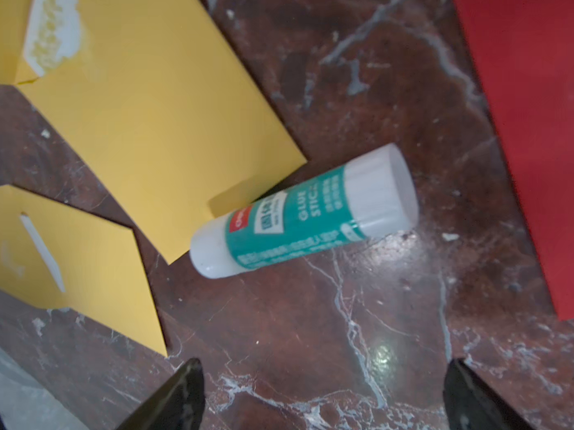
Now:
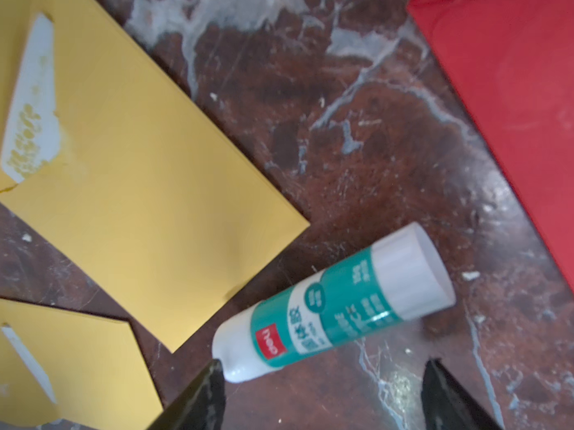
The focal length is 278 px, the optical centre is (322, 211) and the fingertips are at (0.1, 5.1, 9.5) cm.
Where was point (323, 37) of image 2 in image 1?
out of view
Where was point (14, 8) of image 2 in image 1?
out of view
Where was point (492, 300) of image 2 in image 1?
[465, 264]
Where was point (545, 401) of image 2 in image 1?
[495, 365]
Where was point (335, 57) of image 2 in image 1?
out of view
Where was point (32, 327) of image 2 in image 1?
[47, 220]
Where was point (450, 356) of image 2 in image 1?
[417, 309]
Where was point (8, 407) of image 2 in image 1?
[23, 288]
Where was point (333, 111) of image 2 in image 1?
[344, 48]
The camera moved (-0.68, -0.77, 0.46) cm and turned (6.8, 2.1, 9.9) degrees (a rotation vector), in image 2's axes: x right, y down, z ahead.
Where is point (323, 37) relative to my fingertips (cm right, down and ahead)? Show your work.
In image 1: out of view, so can't triangulate
Estimated depth ≈ 7.5 cm
Right of the camera ≈ 0.0 cm
Down from the camera ≈ -4.4 cm
Offset = (right, down, depth) - fingertips = (0.0, -4.4, 7.5) - (0.1, 5.1, 9.5) = (-0.1, -9.5, -2.0) cm
Between the fingers? no
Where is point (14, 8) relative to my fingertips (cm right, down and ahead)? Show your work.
In image 1: out of view, so can't triangulate
Estimated depth ≈ 8.7 cm
Right of the camera ≈ -9.6 cm
Down from the camera ≈ -5.9 cm
Offset = (right, down, depth) - fingertips = (-9.6, -5.9, 8.7) - (0.1, 5.1, 9.5) = (-9.7, -11.0, -0.8) cm
Between the fingers? no
